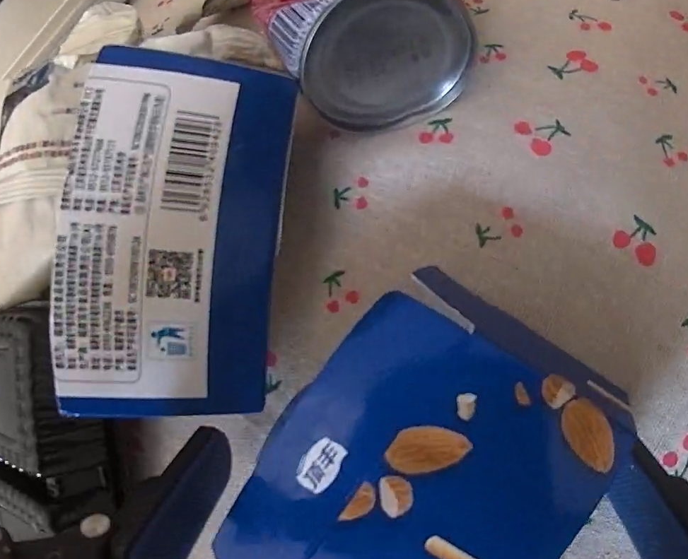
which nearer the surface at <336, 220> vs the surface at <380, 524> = surface at <380, 524>
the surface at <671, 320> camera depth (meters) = 0.09
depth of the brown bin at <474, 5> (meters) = Not visible.
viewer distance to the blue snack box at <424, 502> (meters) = 0.08
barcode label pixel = <162, 234>
